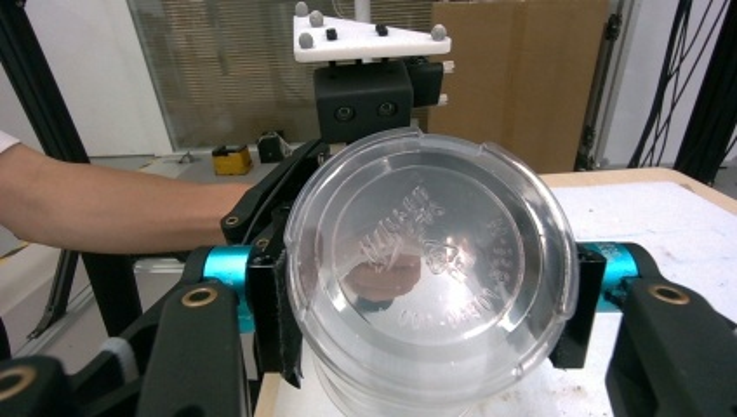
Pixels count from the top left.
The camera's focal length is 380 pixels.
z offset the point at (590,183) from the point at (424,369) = 49 cm
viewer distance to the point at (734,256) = 38 cm
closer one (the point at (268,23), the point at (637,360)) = the point at (637,360)
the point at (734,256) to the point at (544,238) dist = 45 cm
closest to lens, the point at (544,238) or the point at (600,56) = the point at (544,238)
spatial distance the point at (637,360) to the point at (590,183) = 58 cm
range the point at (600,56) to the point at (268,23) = 170 cm
